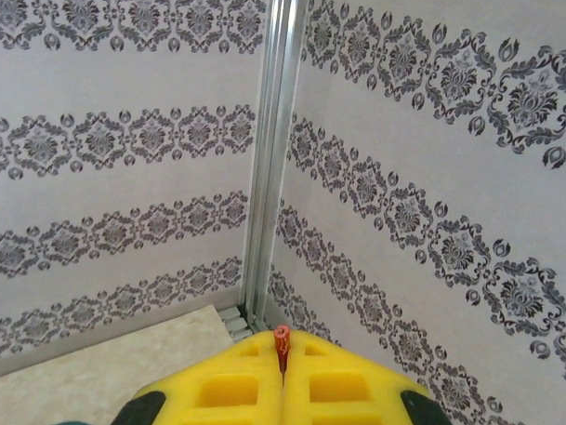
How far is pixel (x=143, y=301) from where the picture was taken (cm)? 58.1 centimeters
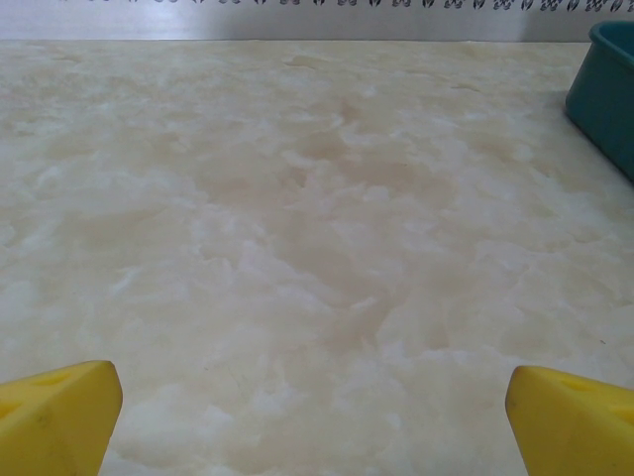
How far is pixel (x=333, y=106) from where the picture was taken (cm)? 32.2 centimeters
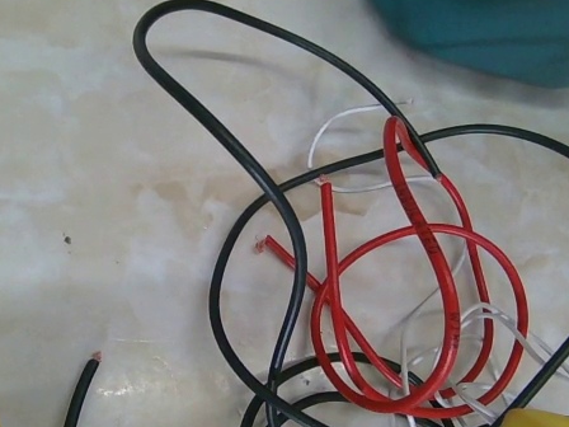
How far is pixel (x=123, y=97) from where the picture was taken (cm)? 16.5 centimeters
